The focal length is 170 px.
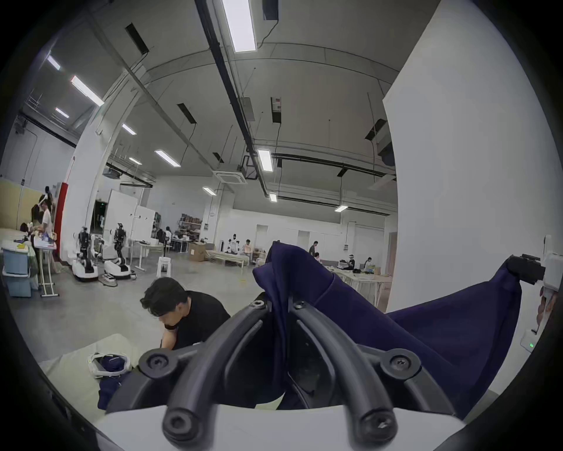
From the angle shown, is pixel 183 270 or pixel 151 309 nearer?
pixel 151 309

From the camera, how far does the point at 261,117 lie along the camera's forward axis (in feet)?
15.890

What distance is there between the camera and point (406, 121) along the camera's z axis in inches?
39.82

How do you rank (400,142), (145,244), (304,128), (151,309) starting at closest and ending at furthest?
(151,309) → (400,142) → (145,244) → (304,128)

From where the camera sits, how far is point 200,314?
81.1cm

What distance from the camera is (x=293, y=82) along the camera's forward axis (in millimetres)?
3319

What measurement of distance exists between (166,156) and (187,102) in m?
1.967

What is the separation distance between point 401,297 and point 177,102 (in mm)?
7058

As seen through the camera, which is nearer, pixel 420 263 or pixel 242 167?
pixel 420 263

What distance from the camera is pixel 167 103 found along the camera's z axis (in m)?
3.816

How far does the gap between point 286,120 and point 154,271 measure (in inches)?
246.31

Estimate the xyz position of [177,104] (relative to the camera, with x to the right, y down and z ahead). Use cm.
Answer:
(-354.3, -414.3, 394.6)

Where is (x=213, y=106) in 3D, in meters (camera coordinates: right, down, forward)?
(-2.256, -3.927, 4.283)

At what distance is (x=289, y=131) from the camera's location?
5412 mm

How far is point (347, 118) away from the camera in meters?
4.308

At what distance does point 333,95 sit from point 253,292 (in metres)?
5.883

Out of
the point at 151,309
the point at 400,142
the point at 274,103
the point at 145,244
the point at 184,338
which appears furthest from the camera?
the point at 274,103

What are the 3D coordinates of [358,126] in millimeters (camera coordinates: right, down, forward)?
(2541, -3291, 4507)

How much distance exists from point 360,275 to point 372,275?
405 mm

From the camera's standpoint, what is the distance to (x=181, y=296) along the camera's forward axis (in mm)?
732

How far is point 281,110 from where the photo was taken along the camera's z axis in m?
4.470

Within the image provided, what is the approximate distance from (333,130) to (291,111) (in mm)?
1600

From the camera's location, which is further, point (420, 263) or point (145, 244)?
point (145, 244)
